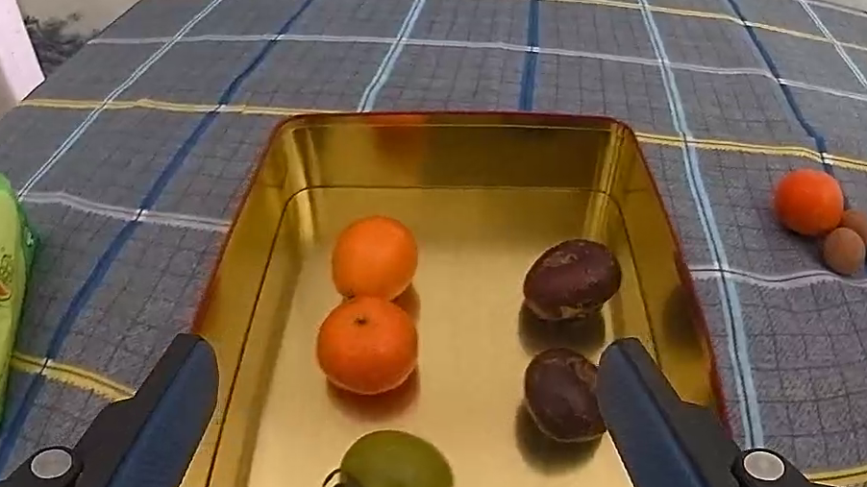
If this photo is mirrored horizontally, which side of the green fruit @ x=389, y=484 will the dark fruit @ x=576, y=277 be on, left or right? left
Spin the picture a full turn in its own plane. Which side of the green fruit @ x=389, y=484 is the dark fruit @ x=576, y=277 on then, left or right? right
